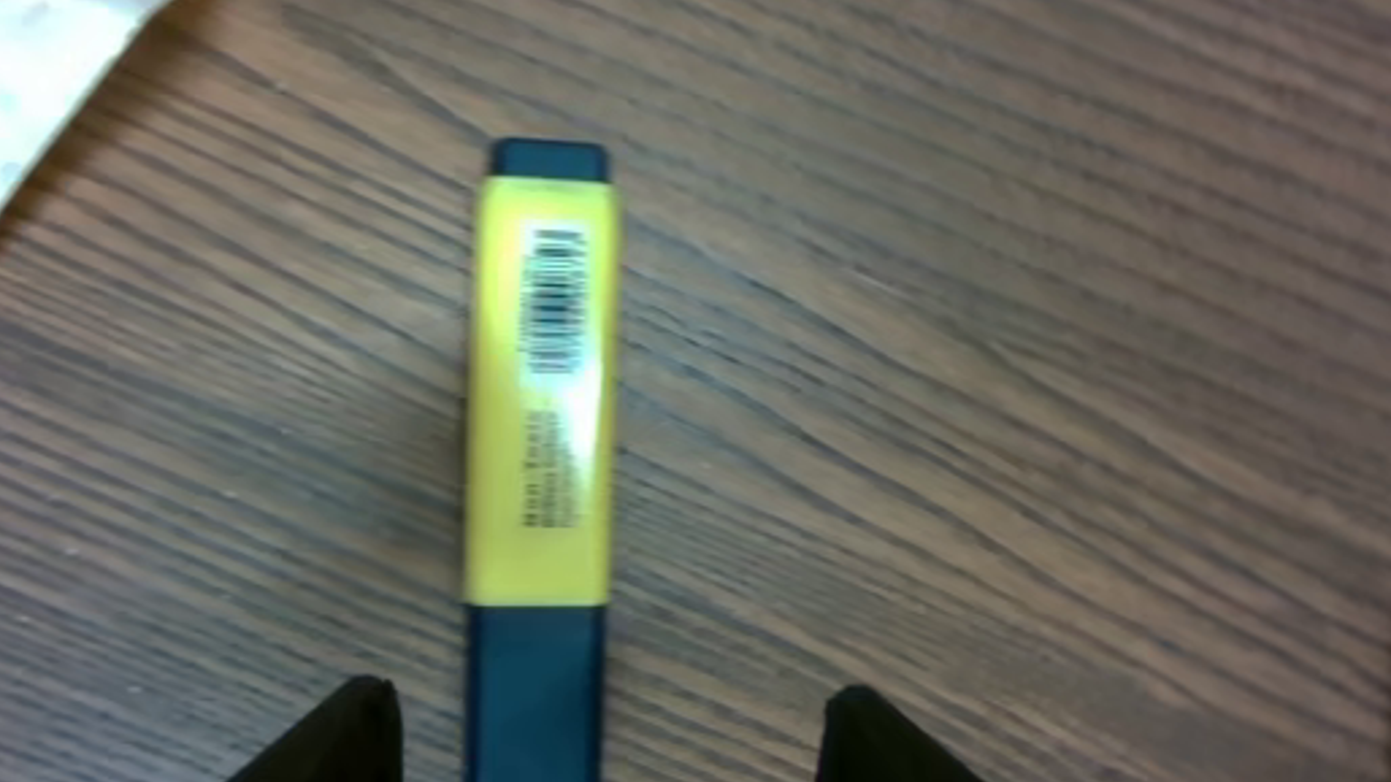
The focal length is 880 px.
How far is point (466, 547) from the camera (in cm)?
15.2
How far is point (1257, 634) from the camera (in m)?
0.19
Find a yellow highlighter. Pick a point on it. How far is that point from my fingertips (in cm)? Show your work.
Where the fingertips would meet: pixel (618, 727), depth ≈ 9.5 cm
Yellow highlighter: pixel (539, 437), depth ≈ 15.1 cm
Forward = object depth - fingertip depth = 15.1 - 9.5 = 5.6 cm
Right of the fingertips ≈ -1.4 cm
Down from the fingertips ≈ -2.9 cm
Straight-line distance = sqrt(forward^2 + right^2 + down^2) = sqrt(5.6^2 + (-1.4)^2 + (-2.9)^2) = 6.5 cm
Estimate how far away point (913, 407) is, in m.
0.18
